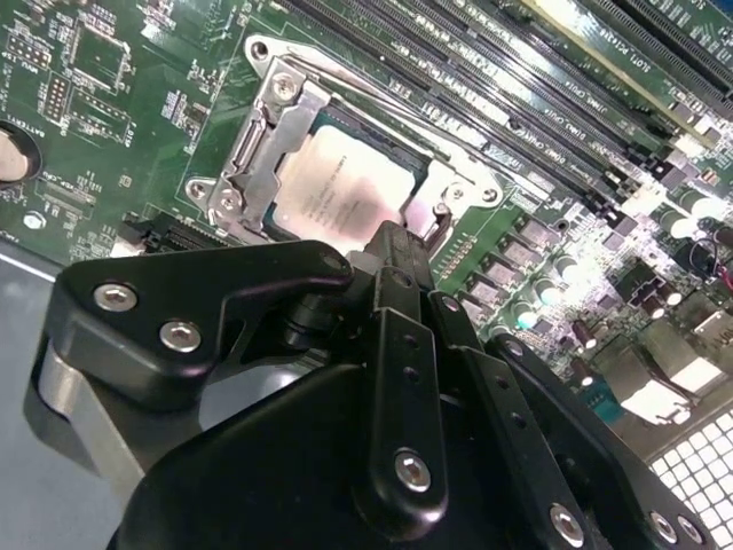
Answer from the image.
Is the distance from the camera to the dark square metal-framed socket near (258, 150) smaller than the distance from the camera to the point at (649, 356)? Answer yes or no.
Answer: Yes
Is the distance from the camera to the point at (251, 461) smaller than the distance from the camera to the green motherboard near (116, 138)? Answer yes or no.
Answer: Yes
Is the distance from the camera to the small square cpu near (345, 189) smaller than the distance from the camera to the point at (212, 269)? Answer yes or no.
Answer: No
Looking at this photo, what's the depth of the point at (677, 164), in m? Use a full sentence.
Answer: The depth of the point at (677, 164) is 0.145 meters.
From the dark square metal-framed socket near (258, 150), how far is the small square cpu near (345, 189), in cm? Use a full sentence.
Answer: A straight line from the dark square metal-framed socket near (258, 150) to the small square cpu near (345, 189) would be 3.3 centimeters long.
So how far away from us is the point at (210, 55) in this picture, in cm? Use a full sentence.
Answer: From the viewpoint of this photo, the point at (210, 55) is 14.9 centimeters away.
